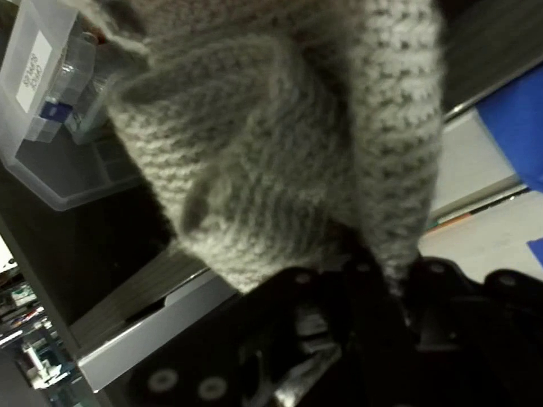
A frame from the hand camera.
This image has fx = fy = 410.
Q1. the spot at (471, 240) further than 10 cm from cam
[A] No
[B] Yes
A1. B

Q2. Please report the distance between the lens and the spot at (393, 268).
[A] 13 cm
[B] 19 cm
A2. A

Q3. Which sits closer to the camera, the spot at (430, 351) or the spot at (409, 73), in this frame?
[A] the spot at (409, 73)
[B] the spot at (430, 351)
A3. B

